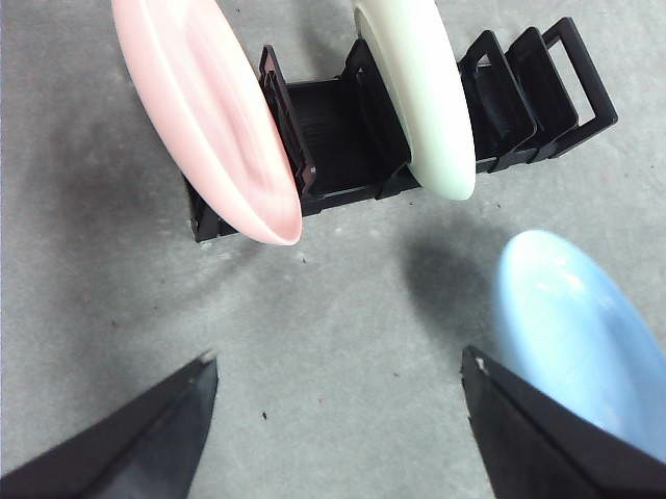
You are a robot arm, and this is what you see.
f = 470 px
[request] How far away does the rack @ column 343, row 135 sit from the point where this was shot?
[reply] Approximately 42.6 cm
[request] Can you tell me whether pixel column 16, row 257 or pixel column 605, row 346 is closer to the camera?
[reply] Pixel column 16, row 257
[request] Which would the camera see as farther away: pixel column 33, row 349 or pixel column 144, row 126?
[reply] Pixel column 144, row 126
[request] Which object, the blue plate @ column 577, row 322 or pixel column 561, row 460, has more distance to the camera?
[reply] The blue plate @ column 577, row 322
